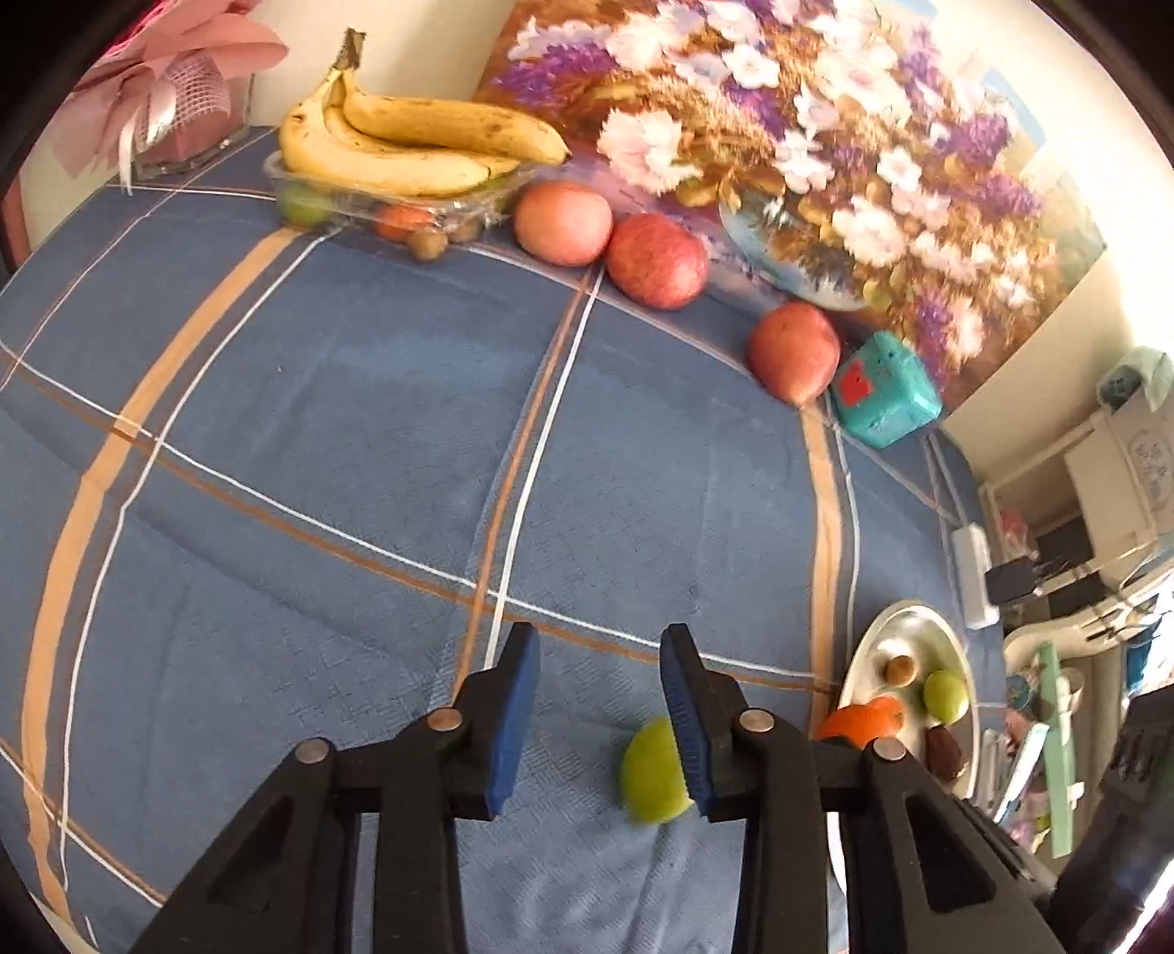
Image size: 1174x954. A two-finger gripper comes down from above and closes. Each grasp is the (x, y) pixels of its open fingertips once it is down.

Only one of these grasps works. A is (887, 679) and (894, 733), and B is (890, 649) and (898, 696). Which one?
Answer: B

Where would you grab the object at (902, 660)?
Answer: [[893, 644], [898, 699]]

